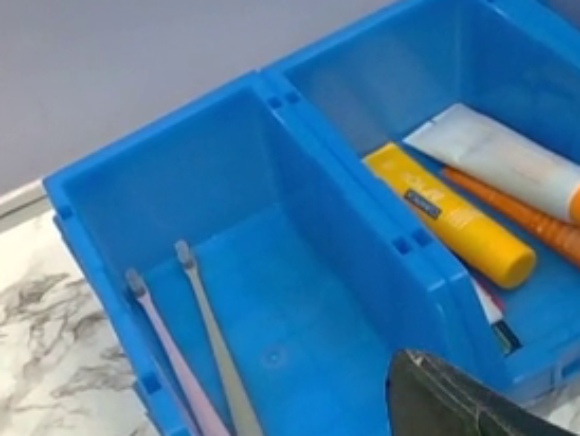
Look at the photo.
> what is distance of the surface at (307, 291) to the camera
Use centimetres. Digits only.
54.5
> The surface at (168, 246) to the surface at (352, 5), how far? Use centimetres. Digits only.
27.0
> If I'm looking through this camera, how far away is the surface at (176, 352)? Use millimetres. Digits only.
523
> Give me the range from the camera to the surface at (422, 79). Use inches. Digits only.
23.2
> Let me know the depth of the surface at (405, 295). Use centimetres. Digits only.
43.4
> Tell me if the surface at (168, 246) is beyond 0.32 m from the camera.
yes
